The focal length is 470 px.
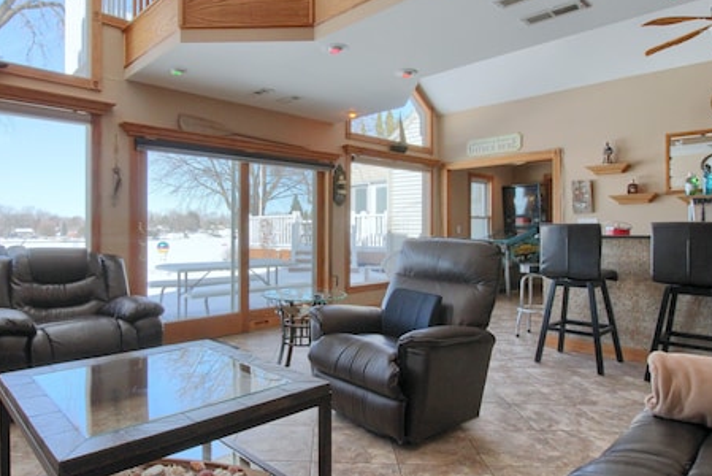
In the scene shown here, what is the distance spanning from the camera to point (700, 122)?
5387 millimetres

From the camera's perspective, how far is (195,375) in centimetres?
196

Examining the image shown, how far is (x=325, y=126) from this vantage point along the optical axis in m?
5.57

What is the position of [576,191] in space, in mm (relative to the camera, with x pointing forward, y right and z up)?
(6162, 2653, 569)

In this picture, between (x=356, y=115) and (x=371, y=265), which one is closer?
(x=356, y=115)

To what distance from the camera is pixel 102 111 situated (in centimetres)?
373

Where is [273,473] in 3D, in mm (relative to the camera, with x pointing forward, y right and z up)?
(1988, -359, -1008)

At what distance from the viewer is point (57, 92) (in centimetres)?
348

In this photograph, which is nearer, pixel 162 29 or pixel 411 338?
pixel 411 338

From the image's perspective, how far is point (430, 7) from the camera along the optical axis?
2.85 m

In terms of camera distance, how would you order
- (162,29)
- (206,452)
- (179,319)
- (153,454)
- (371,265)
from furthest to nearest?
(371,265) > (179,319) > (162,29) > (206,452) > (153,454)

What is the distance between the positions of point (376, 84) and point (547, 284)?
7.89 ft

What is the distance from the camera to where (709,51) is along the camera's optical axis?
5.25 m

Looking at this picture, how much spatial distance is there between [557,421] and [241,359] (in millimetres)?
1860

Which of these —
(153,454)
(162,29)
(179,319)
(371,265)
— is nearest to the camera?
(153,454)

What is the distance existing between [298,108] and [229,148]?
929 mm

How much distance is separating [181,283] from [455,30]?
3.17m

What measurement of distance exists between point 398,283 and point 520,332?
2.58 meters

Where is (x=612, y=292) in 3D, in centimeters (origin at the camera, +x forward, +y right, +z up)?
(437, 218, -47)

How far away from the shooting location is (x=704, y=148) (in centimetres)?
535

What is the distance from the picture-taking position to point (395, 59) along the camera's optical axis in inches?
146

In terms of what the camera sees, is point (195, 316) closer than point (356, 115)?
Yes

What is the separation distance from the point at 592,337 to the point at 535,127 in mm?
3203
